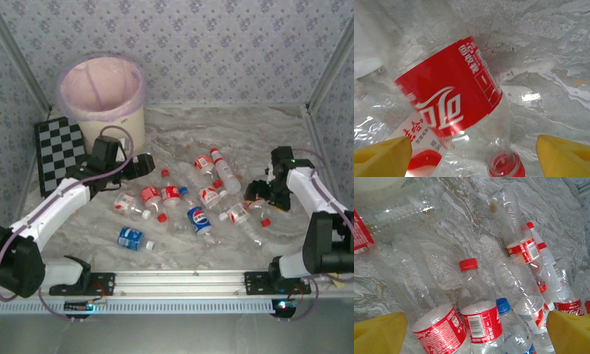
How much should the hand move in the plane normal to the approach direction to point right at the red-labelled bottle near [450, 99]? Reply in plain English. Answer: 0.013 m to the left and 0.033 m up, then it's aligned.
